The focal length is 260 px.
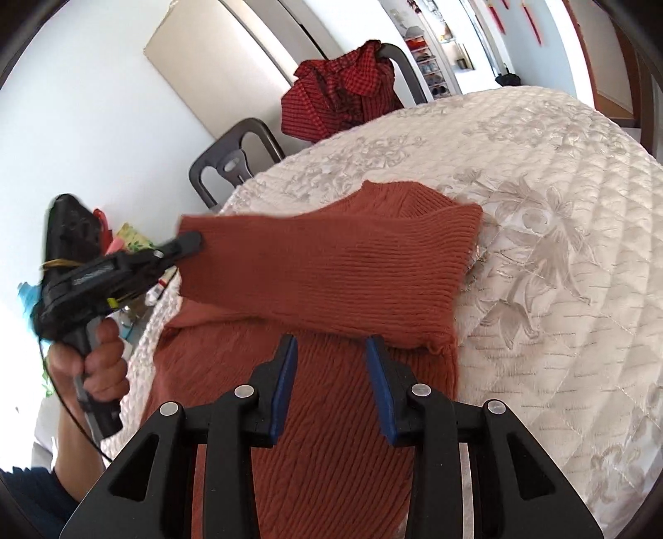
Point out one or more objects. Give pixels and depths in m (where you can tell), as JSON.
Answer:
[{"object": "chair", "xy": [236, 162], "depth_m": 0.816}, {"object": "white quilted tablecloth", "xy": [560, 207]}, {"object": "rust-orange ribbed knit sweater", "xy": [332, 265], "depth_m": 0.169}, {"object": "red checked garment", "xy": [340, 100], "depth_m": 0.634}]

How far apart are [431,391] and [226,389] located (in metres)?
0.155

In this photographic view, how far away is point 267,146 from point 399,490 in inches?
34.84

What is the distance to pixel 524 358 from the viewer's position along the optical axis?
95 millimetres

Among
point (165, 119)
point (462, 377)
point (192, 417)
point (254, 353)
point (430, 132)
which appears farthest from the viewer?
point (165, 119)

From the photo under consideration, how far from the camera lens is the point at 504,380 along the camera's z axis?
0.313ft

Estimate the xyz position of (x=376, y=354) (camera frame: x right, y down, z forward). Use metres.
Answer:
(0.019, 0.030, 0.098)

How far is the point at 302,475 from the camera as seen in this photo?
0.335 feet

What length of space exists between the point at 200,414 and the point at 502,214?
0.214 metres

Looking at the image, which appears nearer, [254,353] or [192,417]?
[192,417]

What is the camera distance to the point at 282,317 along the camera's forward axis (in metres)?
0.173

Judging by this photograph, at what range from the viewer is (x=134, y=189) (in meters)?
0.775

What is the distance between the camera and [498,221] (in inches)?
6.06

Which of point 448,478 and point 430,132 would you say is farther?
point 430,132

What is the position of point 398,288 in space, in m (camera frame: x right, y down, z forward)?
(0.039, 0.006, 0.143)

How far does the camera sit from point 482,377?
103mm

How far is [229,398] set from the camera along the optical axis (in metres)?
0.070

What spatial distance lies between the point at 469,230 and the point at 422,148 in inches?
7.72
